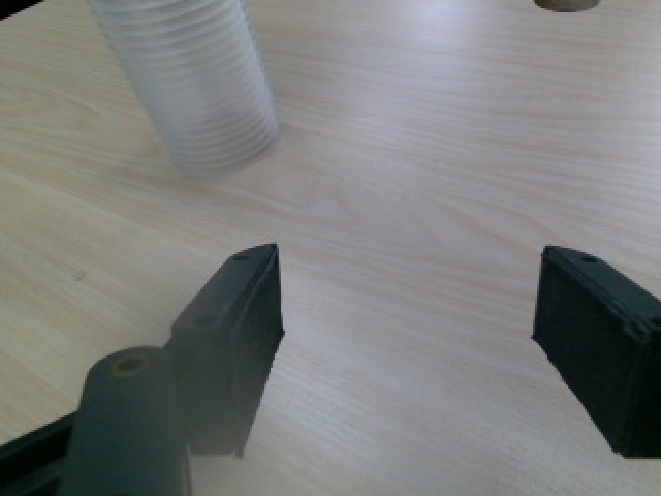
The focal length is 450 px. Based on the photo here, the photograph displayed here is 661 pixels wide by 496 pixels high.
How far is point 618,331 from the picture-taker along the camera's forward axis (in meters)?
0.070

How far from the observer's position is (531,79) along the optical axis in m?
0.273

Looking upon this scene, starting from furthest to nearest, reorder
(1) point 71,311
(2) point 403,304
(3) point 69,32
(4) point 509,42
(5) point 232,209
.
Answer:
(3) point 69,32, (4) point 509,42, (5) point 232,209, (1) point 71,311, (2) point 403,304

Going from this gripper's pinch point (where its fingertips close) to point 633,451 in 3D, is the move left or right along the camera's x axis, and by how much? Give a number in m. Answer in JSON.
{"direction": "right", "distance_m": 0.031}

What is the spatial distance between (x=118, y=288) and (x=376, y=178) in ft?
0.445

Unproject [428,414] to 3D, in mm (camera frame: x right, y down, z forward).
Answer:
(34, 57, 151)

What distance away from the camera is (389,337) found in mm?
173

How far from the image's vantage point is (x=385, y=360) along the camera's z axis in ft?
0.550

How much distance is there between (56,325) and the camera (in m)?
0.209

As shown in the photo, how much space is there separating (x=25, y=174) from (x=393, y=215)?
0.780 ft

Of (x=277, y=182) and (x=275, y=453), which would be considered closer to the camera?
(x=275, y=453)

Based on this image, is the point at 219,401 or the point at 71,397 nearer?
the point at 219,401

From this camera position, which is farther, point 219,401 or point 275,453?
point 275,453

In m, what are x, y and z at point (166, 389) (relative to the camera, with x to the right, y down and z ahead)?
(-0.022, 0.019, 0.063)

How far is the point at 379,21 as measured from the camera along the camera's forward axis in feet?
1.193

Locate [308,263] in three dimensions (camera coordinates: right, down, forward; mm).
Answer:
(-9, 7, 206)

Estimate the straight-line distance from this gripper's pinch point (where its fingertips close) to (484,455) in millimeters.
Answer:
73

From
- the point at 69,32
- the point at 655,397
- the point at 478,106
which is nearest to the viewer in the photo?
the point at 655,397

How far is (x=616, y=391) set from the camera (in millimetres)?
71

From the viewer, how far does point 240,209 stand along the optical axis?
0.238 m

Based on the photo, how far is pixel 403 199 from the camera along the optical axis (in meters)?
0.222

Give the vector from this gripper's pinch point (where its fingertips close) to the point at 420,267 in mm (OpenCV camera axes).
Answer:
(21, 2, 82)

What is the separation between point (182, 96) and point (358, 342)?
149mm

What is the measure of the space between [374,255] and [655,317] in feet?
0.459

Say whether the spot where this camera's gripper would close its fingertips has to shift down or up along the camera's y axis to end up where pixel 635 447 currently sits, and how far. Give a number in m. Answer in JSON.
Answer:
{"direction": "down", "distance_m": 0.026}

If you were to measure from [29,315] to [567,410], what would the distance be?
0.229 metres

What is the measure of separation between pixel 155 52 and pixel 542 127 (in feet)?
0.658
